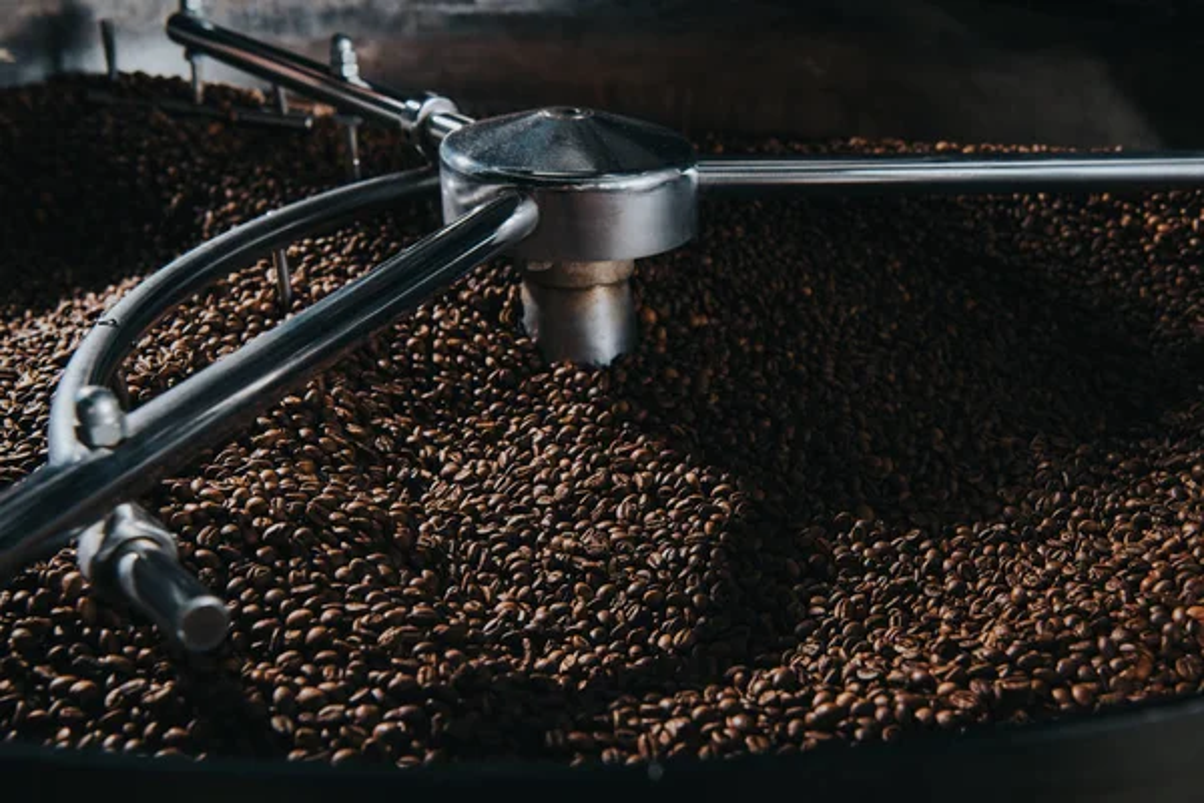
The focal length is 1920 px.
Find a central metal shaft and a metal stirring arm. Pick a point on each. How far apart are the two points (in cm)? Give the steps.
Central metal shaft: pixel (578, 215), depth ≈ 114.4 cm
Metal stirring arm: pixel (320, 81), depth ≈ 136.9 cm
Offset across the image ≈ 22.1 cm
Depth offset = 136.9 − 114.4 = 22.5 cm
Straight-line distance = √(offset across the image² + depth offset²) = √(22.1² + 22.5²) = 31.5 cm
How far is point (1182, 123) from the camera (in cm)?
141.7
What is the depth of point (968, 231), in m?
1.386
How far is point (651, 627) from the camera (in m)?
1.033
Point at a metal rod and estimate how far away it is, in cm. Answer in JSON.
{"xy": [205, 274], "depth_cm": 107.0}
